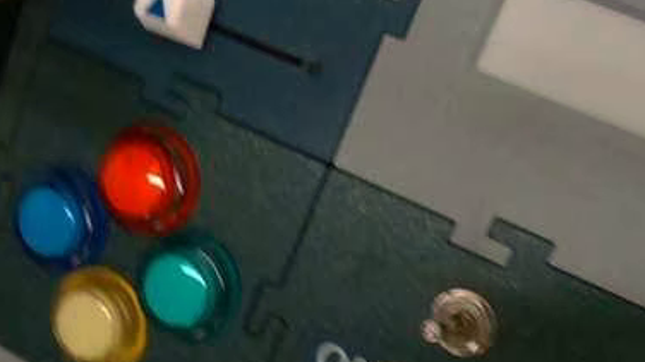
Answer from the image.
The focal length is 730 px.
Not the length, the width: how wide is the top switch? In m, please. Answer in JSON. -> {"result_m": 0.019}
